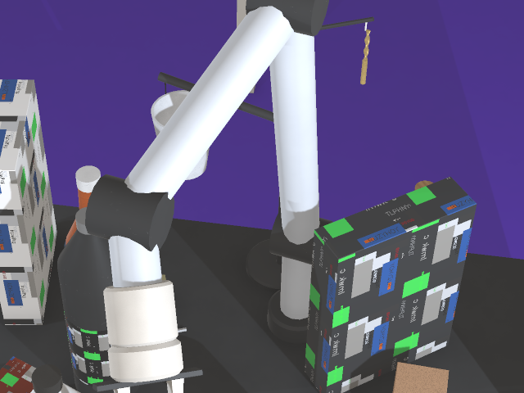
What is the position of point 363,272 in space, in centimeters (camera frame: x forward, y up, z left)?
(140.6, -9.1, -12.1)

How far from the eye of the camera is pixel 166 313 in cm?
113.5

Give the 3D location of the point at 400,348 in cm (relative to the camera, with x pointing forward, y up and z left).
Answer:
(156.7, -20.3, -18.5)

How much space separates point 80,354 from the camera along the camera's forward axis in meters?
1.479

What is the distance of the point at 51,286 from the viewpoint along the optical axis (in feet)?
5.551

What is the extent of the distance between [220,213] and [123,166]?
323 mm

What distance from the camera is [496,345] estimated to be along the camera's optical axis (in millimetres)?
1629

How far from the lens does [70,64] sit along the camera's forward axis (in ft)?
11.591

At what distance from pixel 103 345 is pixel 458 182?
6.215ft

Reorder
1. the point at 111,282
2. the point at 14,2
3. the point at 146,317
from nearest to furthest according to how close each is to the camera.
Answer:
the point at 146,317, the point at 111,282, the point at 14,2

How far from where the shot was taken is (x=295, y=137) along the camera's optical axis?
1.313 m

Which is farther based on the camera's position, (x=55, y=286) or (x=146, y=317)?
(x=55, y=286)

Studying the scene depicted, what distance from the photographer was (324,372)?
1523 millimetres

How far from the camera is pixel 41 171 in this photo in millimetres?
1623

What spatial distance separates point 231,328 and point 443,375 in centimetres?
31.6

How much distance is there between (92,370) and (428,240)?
1.492 feet

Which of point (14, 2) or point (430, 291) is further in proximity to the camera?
point (14, 2)
